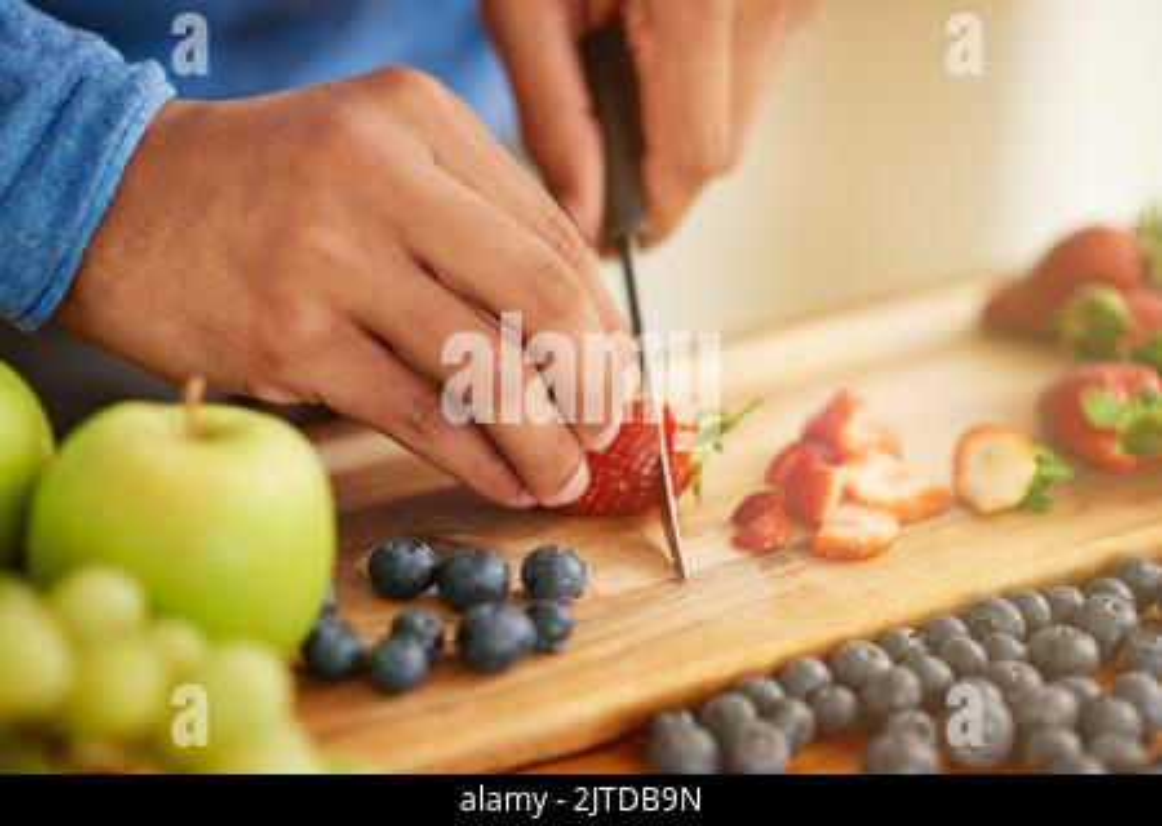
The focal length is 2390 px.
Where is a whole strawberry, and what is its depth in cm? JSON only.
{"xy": [644, 460], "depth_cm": 64.7}
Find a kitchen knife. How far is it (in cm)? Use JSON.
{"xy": [628, 228], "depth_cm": 71.4}
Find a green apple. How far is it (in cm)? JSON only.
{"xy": [194, 514], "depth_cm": 51.4}
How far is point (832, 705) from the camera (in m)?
0.56
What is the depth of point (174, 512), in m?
0.51
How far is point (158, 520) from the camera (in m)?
0.51
